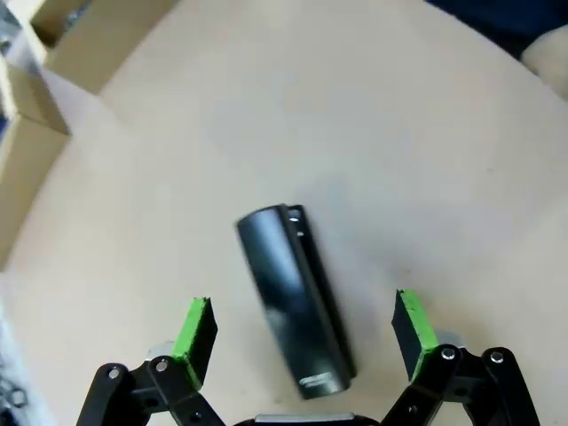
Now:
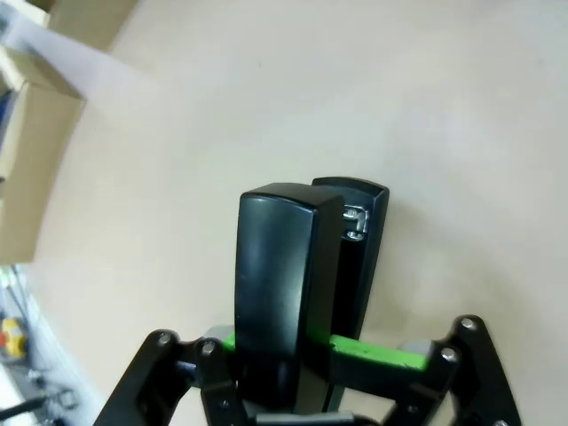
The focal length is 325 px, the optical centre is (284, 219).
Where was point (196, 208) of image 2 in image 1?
[146, 269]
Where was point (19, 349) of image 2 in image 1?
out of view
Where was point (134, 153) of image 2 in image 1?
[103, 204]
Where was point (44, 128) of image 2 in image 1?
[30, 157]
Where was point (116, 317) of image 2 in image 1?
[69, 342]
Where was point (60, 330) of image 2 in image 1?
[19, 339]
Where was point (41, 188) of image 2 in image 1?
[20, 209]
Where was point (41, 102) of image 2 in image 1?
[29, 134]
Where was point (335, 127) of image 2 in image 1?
hidden
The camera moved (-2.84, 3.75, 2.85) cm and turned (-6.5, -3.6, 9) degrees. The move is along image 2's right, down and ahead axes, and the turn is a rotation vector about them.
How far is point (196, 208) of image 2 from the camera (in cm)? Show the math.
In image 1: (146, 269)
Lens distortion: too large to triangulate
Estimated depth ≈ 23.6 cm
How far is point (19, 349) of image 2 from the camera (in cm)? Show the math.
In image 1: out of view, so can't triangulate
Estimated depth ≈ 59.9 cm
